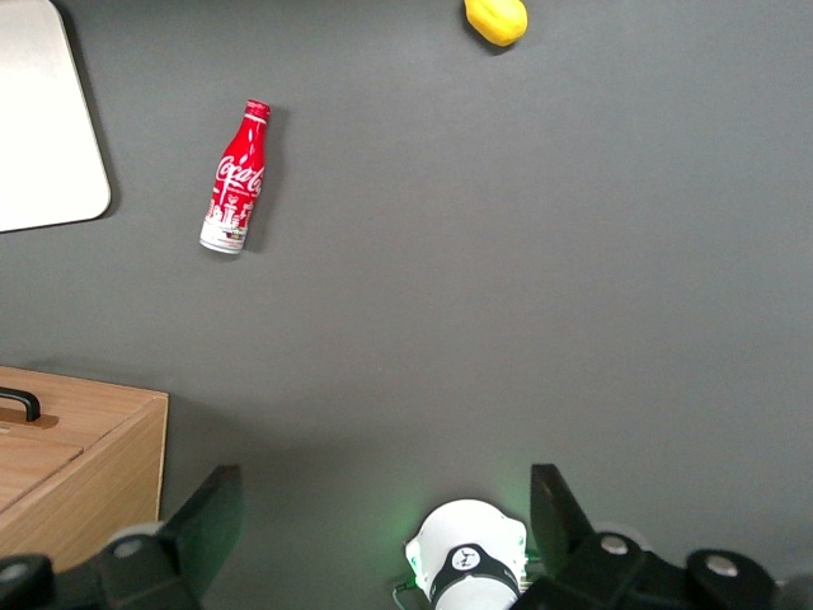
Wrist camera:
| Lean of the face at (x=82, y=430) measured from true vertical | 1° |
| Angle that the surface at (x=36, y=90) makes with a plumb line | 90° |
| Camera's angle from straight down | 12° |
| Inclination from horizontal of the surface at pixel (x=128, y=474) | 87° |
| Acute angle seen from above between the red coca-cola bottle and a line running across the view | 70° |
